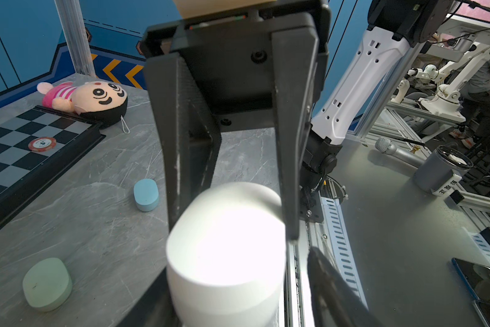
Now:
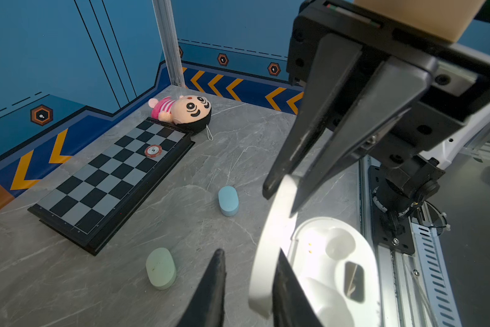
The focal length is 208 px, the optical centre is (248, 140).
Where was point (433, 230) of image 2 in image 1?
[336, 200]
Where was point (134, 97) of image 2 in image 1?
[16, 83]
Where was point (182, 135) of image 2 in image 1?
[88, 126]
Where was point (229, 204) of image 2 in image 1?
[147, 197]
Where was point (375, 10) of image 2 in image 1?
moved
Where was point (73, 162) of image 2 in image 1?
out of view
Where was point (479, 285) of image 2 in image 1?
[367, 238]
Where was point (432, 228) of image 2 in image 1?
[336, 199]
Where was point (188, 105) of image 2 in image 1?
[95, 91]
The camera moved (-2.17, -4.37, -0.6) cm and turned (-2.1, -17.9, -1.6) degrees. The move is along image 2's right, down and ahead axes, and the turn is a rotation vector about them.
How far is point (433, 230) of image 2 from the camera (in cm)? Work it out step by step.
Match in image 1: (336, 200)
Lens distortion: small, but non-square pixels can throw off triangulation
Estimated depth ≈ 42.5 cm
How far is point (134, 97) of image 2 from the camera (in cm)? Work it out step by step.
Match in image 1: (16, 83)
Lens distortion: small
With the camera's turn undone = (16, 83) rotated by (2.1, 17.9, 1.6) degrees = (127, 84)
Parallax in y = 84 - 97 = -13 px
Pixels from centre = 84 - 140 = -56 px
Depth = (focal length · move down - pixels from centre · move ahead) / parallax = (208 · (-4.37) - (-56) · (-0.6)) / (-13) = (-908.96 - 33.6) / (-13) = -942.56 / (-13) = 72.5 cm
